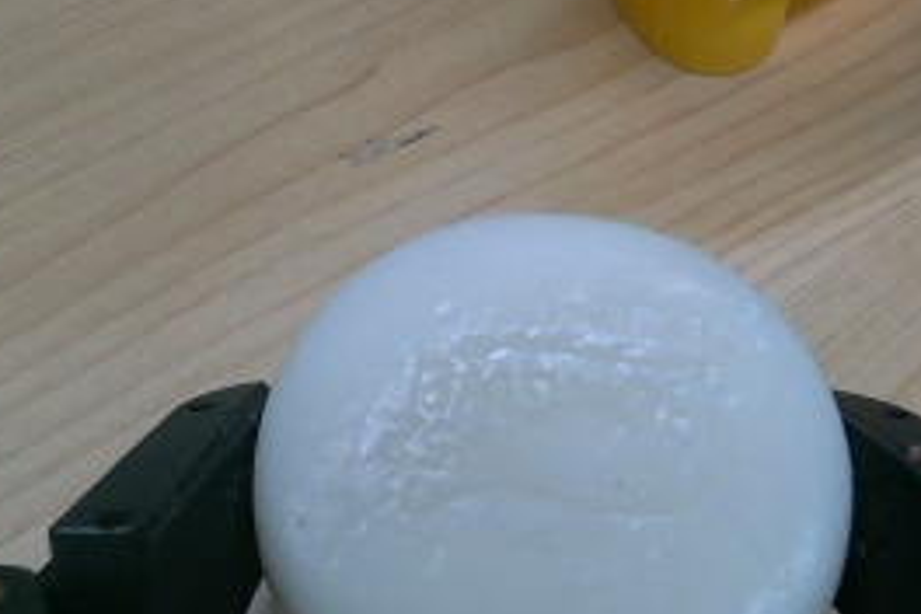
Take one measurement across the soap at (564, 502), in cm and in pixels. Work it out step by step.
True span ~ 6.0 cm
Opposite edges: (256, 502), (849, 502)
Apparent span = 849 - 256 = 593 px
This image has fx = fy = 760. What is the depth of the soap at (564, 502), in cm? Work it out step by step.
Distance = focal length * true span / apparent span = 760 * 6.0 / 593 = 7.7 cm
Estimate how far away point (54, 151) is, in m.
0.147
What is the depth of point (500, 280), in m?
0.082
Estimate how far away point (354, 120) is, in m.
0.148
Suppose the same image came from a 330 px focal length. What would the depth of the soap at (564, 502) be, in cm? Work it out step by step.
Distance = focal length * true span / apparent span = 330 * 6.0 / 593 = 3.3 cm
